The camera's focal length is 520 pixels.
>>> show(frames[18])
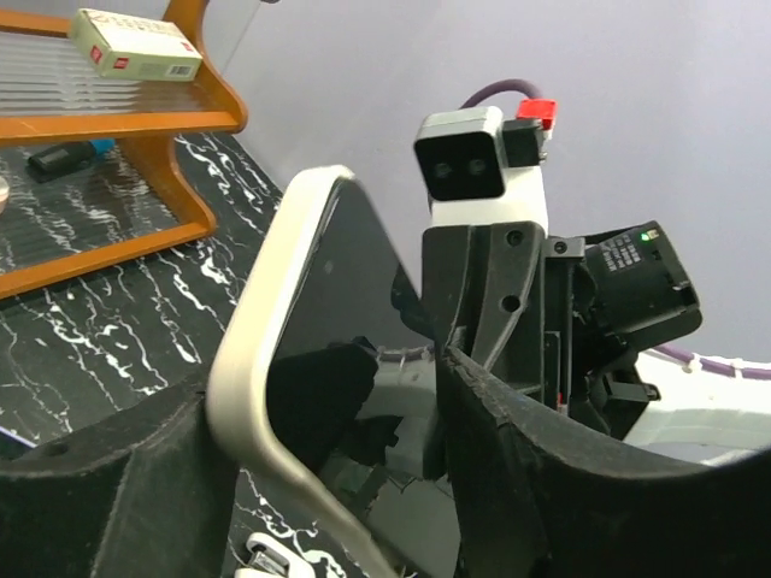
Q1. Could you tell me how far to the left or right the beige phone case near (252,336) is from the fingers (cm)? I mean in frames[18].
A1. left: 1.7

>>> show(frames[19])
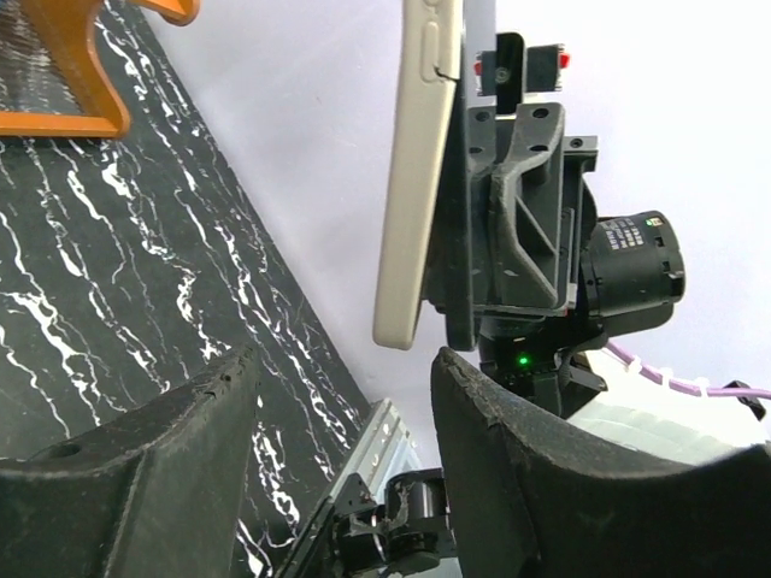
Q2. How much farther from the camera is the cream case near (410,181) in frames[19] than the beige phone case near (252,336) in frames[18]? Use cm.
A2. 2.7

